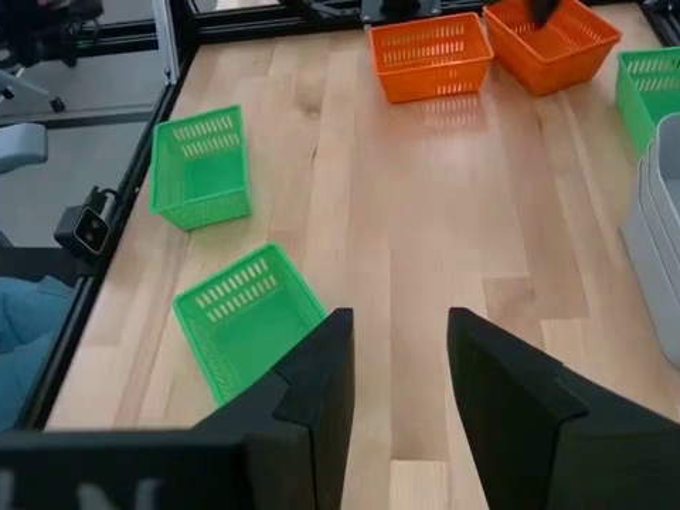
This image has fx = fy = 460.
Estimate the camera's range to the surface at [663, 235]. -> about 36.9 cm
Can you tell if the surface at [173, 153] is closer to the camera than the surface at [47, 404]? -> nope
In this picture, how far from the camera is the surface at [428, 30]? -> about 66.4 cm
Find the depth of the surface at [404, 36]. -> about 67.2 cm
